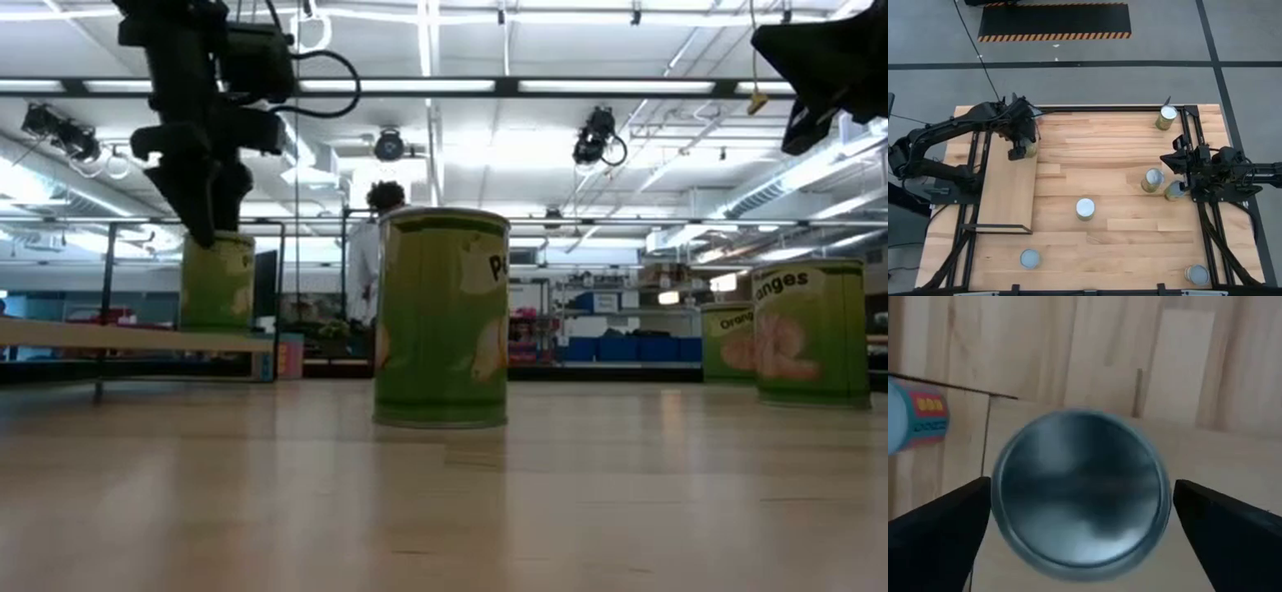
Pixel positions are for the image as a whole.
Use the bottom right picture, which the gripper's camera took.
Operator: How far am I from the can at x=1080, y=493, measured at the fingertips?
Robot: 0.6 in
